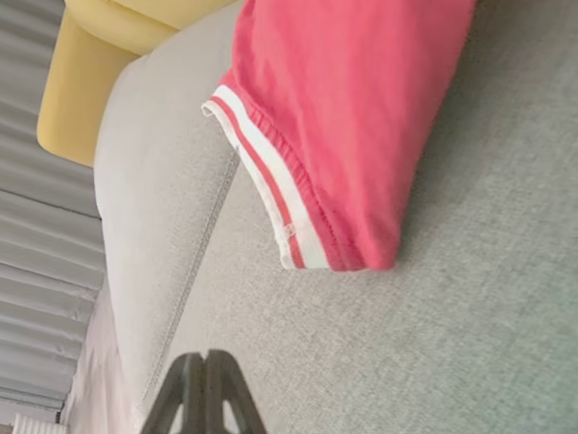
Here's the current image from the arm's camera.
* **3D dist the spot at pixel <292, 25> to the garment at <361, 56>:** 4.8 cm
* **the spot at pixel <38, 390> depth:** 373.6 cm
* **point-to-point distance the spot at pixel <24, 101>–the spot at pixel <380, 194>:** 369.6 cm
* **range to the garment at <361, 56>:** 18.5 cm
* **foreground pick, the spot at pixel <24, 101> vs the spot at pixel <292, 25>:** the spot at pixel <292, 25>
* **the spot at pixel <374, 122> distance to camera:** 18.3 cm
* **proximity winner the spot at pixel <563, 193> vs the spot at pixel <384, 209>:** the spot at pixel <563, 193>
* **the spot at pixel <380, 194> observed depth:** 18.5 cm
